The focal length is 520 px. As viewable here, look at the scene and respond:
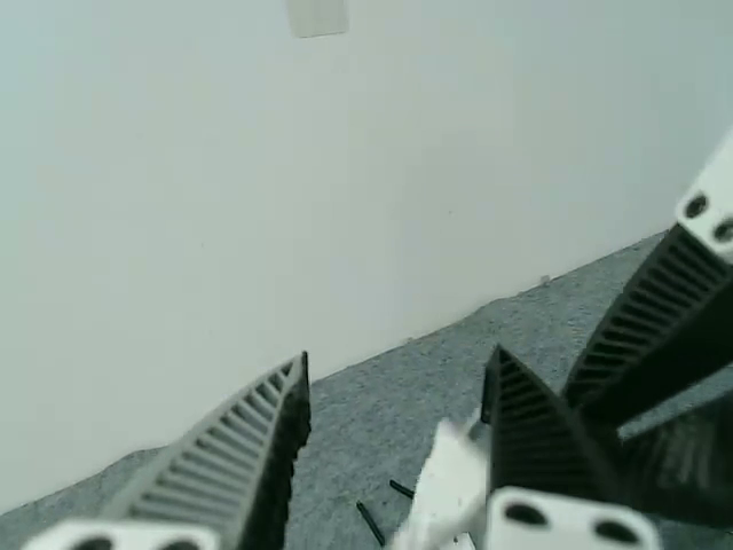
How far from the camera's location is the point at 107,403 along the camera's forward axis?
49.2 cm

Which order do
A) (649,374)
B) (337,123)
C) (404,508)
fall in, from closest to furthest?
(649,374), (404,508), (337,123)

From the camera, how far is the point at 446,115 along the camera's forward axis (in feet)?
1.794

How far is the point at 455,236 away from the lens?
589 mm

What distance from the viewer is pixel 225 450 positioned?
0.092 meters

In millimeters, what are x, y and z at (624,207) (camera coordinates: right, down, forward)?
(337, -88, 670)

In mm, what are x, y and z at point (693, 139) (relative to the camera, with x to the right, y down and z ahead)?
(435, -180, 683)

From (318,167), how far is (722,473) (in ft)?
1.484

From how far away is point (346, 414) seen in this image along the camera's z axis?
0.498m

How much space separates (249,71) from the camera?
18.29 inches

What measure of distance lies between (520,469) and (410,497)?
0.325 meters

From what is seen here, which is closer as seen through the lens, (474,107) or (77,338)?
(77,338)

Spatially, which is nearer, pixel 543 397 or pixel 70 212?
pixel 543 397

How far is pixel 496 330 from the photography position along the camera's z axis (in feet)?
1.876

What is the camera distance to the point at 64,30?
1.331 ft

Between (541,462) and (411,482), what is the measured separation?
335 millimetres

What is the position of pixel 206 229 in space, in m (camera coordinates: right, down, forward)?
(-0.147, -0.043, 0.485)

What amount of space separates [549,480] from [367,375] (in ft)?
1.564

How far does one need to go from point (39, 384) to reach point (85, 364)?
0.041m

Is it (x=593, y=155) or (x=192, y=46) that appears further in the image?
(x=593, y=155)

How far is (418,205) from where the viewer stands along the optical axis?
0.562 meters

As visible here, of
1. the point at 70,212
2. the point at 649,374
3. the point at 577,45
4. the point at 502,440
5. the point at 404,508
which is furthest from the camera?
the point at 577,45
